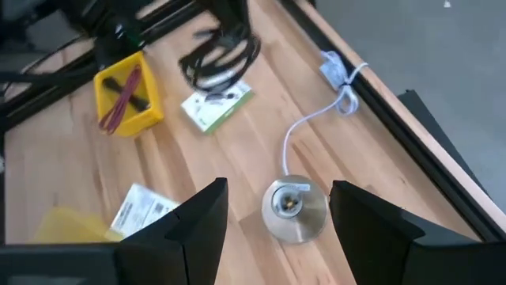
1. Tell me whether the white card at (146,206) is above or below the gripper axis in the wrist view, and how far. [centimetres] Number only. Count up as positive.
-20.0
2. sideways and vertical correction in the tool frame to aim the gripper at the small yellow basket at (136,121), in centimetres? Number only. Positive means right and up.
[-24.1, -7.4]
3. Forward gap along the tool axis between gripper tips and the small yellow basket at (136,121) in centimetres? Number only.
36.9
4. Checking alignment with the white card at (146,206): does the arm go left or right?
left
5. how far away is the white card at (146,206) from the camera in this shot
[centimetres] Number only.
44.1
